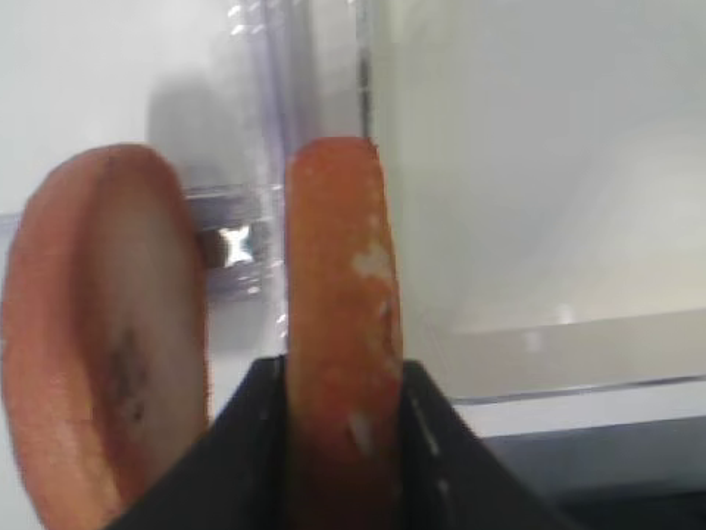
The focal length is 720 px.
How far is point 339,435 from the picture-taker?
0.10 metres

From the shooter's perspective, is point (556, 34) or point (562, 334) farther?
point (562, 334)

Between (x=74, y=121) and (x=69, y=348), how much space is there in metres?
0.10

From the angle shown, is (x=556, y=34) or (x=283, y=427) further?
(x=556, y=34)

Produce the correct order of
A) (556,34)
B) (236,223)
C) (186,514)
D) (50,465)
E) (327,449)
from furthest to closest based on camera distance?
(236,223), (556,34), (50,465), (327,449), (186,514)

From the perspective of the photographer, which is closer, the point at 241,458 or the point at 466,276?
the point at 241,458

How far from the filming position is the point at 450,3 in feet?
0.62

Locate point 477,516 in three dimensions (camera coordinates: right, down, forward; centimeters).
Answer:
(1.2, 2.5, 7.5)

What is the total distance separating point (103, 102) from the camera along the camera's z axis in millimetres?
201

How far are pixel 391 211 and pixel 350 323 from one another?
12.1 cm

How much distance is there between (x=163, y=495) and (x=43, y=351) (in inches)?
2.43

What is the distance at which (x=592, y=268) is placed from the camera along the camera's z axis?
0.750 ft

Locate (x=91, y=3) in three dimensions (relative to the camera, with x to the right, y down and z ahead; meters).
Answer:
(-0.070, -0.070, 0.189)

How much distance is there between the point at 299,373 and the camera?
100mm

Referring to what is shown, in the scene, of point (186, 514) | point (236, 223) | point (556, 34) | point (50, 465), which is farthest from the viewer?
point (236, 223)

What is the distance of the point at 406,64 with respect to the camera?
0.20 meters

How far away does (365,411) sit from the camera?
98mm

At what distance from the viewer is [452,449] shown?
0.291 feet

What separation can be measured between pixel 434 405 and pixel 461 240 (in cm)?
12.9

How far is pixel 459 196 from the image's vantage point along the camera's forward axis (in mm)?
217

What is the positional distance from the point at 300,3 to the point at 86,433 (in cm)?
11.8

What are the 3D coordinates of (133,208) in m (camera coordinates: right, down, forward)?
(-0.049, -0.012, 0.157)

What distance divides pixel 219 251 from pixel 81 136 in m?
0.05
